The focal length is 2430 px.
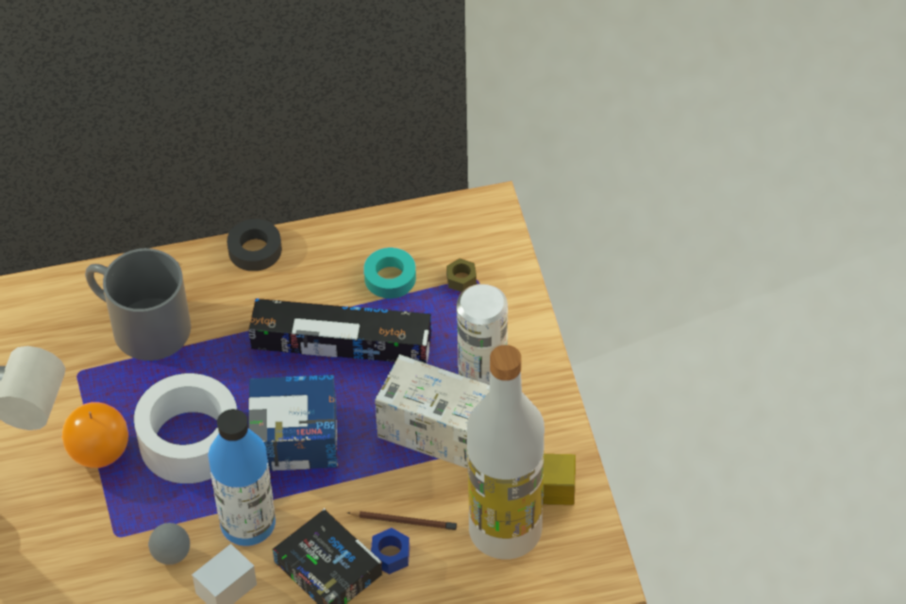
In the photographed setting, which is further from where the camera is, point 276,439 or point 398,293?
point 398,293

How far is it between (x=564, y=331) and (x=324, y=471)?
121.0 centimetres

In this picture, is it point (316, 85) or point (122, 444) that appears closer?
point (122, 444)

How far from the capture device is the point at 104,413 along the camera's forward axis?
2.546 m

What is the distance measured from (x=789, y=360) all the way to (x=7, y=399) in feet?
5.580

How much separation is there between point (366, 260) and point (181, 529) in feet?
1.332

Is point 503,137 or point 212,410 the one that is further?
point 503,137

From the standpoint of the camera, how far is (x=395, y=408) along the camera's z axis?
2536 millimetres

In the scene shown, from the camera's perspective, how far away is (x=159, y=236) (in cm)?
318.9

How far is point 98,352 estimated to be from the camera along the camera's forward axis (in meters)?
2.671

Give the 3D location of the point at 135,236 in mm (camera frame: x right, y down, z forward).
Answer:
(-415, -86, 3178)

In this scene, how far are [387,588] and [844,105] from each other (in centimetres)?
179.1

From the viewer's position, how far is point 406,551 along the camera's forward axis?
97.86 inches

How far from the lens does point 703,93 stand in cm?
402.7

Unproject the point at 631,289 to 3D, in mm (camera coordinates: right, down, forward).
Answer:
(278, -20, 3782)

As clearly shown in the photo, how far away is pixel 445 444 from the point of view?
2.550 metres

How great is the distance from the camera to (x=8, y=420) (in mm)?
2296

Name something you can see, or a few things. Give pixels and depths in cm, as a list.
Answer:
- nut [392, 540]: 250.5 cm
